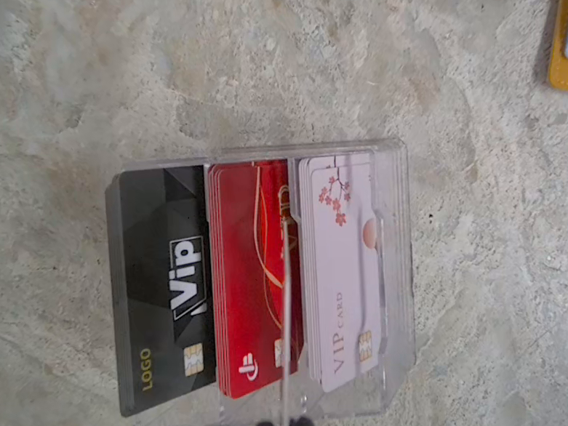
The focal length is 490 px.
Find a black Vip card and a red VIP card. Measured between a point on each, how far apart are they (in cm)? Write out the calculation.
Black Vip card: at (158, 227), depth: about 19.2 cm
Red VIP card: at (246, 191), depth: about 19.6 cm
Offset across the image: about 3.6 cm
Depth offset = 19.6 - 19.2 = 0.4 cm
Total distance = sqrt(offset across the image^2 + depth offset^2) = sqrt(3.6^2 + 0.4^2) = 3.6 cm
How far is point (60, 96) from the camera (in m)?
0.26
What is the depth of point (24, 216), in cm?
26.8
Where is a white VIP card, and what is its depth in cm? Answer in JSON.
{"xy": [342, 249], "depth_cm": 20.6}
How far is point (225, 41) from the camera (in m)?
0.25
